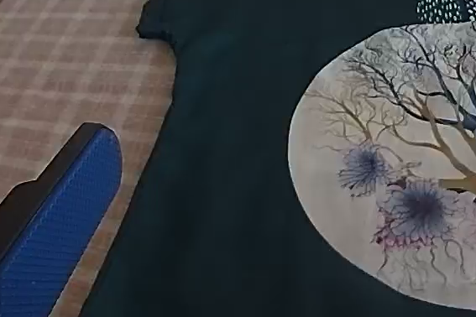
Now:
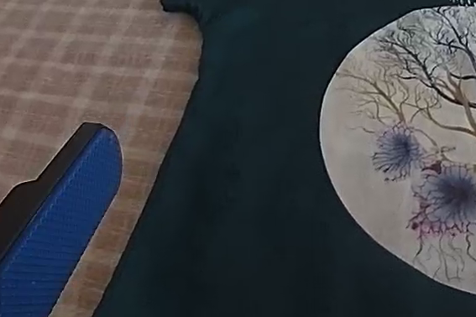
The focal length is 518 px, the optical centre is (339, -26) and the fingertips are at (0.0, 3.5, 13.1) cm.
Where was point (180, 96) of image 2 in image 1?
[154, 120]
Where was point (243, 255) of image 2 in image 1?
[215, 270]
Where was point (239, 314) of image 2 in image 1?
out of view
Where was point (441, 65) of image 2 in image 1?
[408, 83]
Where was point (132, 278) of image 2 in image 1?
[109, 294]
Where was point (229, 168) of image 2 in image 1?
[202, 188]
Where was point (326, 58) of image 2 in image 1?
[297, 79]
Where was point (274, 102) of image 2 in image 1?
[247, 123]
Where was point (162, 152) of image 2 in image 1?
[137, 174]
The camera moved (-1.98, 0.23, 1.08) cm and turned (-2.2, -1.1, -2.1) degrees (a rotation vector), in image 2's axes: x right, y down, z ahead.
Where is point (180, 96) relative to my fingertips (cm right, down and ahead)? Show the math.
In image 1: (154, 120)
Lens distortion: too large to triangulate
Estimated depth ≈ 35.9 cm
Right of the camera ≈ -11.7 cm
Down from the camera ≈ 9.0 cm
From the fingertips = (right, down, depth) - fingertips = (-11.7, 9.0, 35.9) - (0.0, 3.5, 13.1) = (-11.7, 5.5, 22.8) cm
Between the fingers? no
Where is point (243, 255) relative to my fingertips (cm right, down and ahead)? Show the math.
In image 1: (215, 270)
Lens distortion: too large to triangulate
Estimated depth ≈ 25.1 cm
Right of the camera ≈ -5.3 cm
Down from the camera ≈ 15.5 cm
From the fingertips = (right, down, depth) - fingertips = (-5.3, 15.5, 25.1) - (0.0, 3.5, 13.1) = (-5.3, 12.0, 12.0) cm
Between the fingers? no
